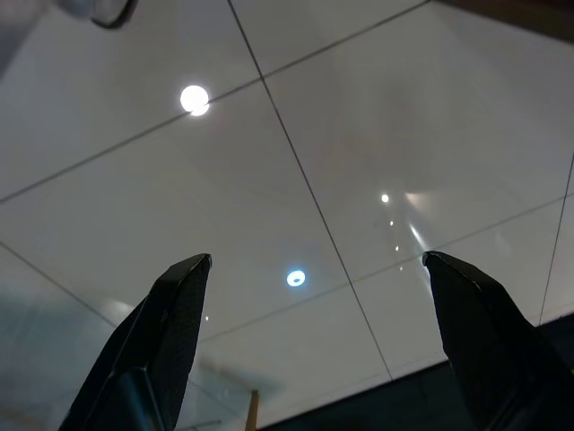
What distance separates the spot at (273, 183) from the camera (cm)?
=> about 80.1 cm
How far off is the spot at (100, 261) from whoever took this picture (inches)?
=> about 33.2 in
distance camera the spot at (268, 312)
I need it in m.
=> about 1.055 m
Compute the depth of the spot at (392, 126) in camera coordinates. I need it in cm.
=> about 77.7 cm
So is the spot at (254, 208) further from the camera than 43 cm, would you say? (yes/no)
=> yes
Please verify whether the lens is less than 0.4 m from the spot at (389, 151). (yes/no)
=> no
